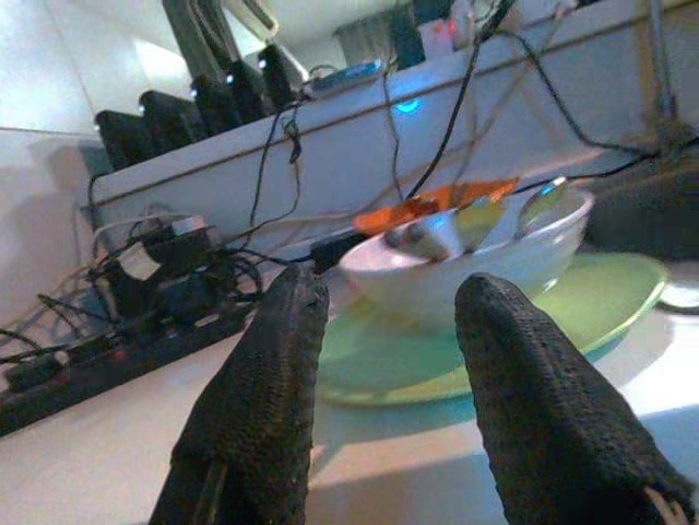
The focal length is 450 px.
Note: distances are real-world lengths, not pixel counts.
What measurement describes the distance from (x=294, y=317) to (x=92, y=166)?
2.798ft

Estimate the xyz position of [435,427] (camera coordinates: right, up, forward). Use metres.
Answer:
(0.040, -0.079, 0.211)

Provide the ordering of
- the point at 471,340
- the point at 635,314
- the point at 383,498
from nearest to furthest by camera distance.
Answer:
the point at 471,340 → the point at 383,498 → the point at 635,314

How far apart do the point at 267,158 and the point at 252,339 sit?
641mm

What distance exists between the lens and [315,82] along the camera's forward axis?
24.05 inches

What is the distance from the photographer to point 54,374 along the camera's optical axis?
0.426m

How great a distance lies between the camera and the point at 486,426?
8.3cm

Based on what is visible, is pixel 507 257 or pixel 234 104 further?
pixel 234 104

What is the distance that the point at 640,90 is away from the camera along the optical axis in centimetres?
61.4

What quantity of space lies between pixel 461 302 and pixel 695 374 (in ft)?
0.535

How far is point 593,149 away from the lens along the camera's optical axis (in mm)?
637

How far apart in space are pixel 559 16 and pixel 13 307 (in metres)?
0.803

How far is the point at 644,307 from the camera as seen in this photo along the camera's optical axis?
0.733 feet

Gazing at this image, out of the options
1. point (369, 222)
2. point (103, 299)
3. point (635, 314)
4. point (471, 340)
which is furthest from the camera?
point (103, 299)

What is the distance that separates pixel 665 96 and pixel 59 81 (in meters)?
0.960

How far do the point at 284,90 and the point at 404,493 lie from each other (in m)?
0.644

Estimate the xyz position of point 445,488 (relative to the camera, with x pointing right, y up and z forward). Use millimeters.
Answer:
(41, -99, 192)

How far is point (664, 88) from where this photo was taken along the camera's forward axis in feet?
1.908

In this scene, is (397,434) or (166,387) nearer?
(397,434)

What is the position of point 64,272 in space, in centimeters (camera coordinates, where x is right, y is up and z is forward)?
(-43.0, -1.5, 65.3)

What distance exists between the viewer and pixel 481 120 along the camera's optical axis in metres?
0.642

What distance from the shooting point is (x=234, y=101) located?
732 millimetres

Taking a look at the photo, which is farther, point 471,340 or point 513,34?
point 513,34
